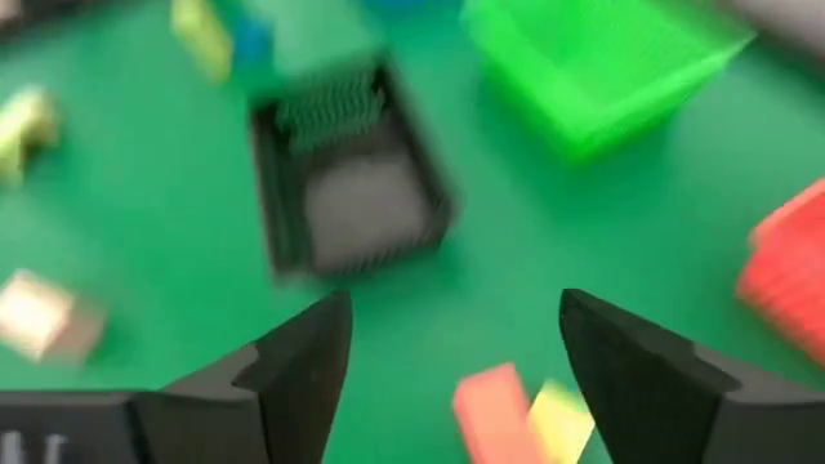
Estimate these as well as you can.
Up or down in the image to point at the red block located at (x=490, y=409)?
Options: up | down
down
For the hand to aim right at the yellow-green block located at (x=563, y=422), up or down according to its camera?
Options: down | up
down
What is the lateral distance, with direction, from the gripper tips to the red block located at (x=490, y=409)?
Options: 0.026 m right | 0.026 m left
0.026 m right
How much reach is still needed along the approach axis to get level with the yellow-green block located at (x=563, y=422)?
Options: 0.006 m | 0.013 m | 0.055 m | 0.027 m
0.055 m
Estimate the distance from the camera to the red block located at (x=490, y=409).
Options: 0.068 m | 0.139 m | 0.097 m | 0.198 m
0.198 m
Quick one: lateral offset from the jaws to the yellow-green block located at (x=563, y=422)?
Options: 0.060 m right | 0.060 m left
0.060 m right
